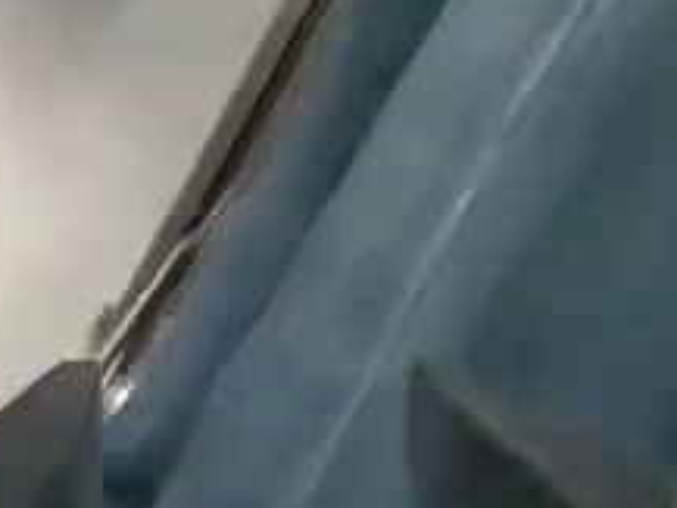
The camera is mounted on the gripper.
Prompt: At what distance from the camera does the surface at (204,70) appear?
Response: 108.5 centimeters

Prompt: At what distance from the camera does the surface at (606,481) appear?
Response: 7.9 centimeters

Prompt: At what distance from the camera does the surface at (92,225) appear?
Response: 110.2 centimeters

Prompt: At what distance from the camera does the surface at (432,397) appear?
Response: 10.1 centimeters

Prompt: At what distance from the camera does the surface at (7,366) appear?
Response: 111.7 centimeters

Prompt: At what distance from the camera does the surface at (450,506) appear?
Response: 9.6 centimeters

